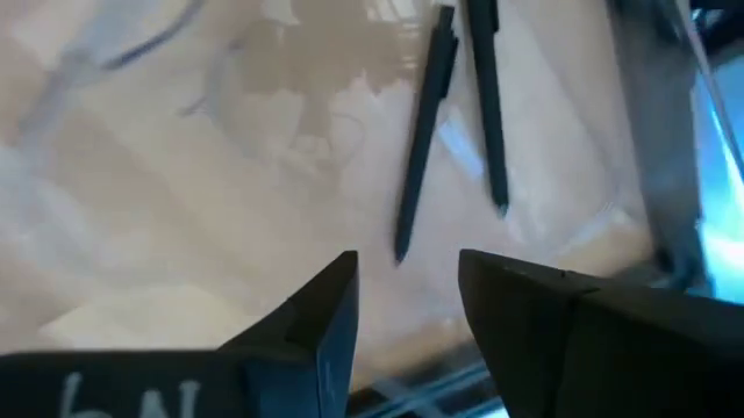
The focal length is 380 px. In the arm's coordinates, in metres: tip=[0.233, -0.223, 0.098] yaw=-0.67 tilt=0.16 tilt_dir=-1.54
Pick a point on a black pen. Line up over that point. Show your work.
Black pen: at (443, 42)
Spot straight below the gripper: (371, 153)
Offset right in the picture ≈ 0.033 m
Offset up in the picture ≈ 0.054 m
Picture right, in the arm's axes = (cos(yaw), sin(yaw)) = (cos(-0.67), sin(-0.67)) = (0.784, -0.621)
Picture up, in the arm's axes = (-sin(yaw), cos(yaw)) = (0.621, 0.784)
Move = offset right × picture right + offset up × picture up = 0.033 × (0.784, -0.621) + 0.054 × (0.621, 0.784) = (0.059, 0.022) m
Target = tip + move = (0.233, -0.223) + (0.059, 0.022) = (0.292, -0.201) m
Distance to move = √(0.059² + 0.022²) = 0.063 m
Already lined up (within 0.02 m)? 0.063 ≥ 0.02, so no
